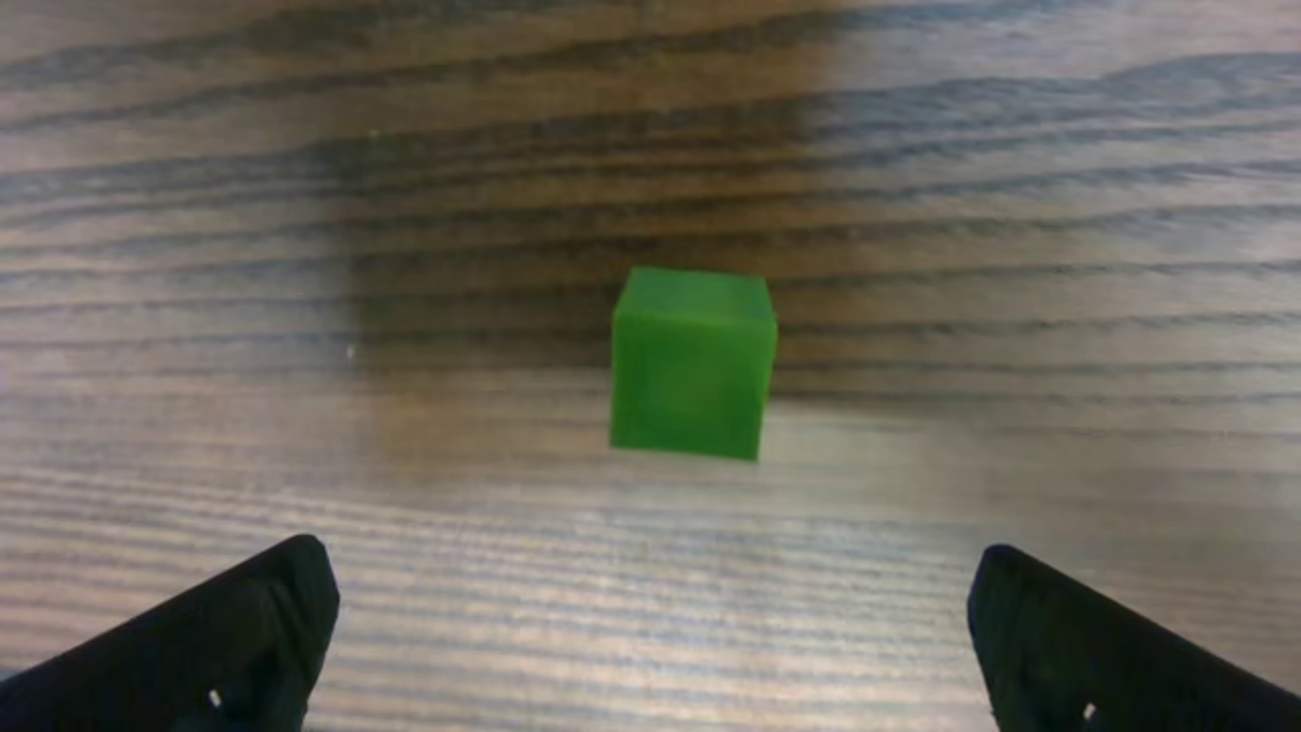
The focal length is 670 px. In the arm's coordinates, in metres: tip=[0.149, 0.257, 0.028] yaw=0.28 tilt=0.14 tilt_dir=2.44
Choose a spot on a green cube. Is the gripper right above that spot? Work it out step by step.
Green cube: at (694, 364)
Spot straight below the gripper: (669, 437)
Gap right in the picture ≈ 0.005 m
Gap up in the picture ≈ 0.028 m
Picture right, in the arm's axes = (cos(yaw), sin(yaw)) = (cos(0.28), sin(0.28)) = (0.961, 0.276)
Picture up, in the arm's axes = (-sin(yaw), cos(yaw)) = (-0.276, 0.961)
Move = gap right × picture right + gap up × picture up = 0.005 × (0.961, 0.276) + 0.028 × (-0.276, 0.961) = (-0.003, 0.028) m
Goal = tip + move = (0.149, 0.257) + (-0.003, 0.028) = (0.146, 0.285) m
Length of the move = √((-0.003)² + 0.028²) = 0.028 m
Lined up (within 0.02 m)? 0.028 ≥ 0.02, so no
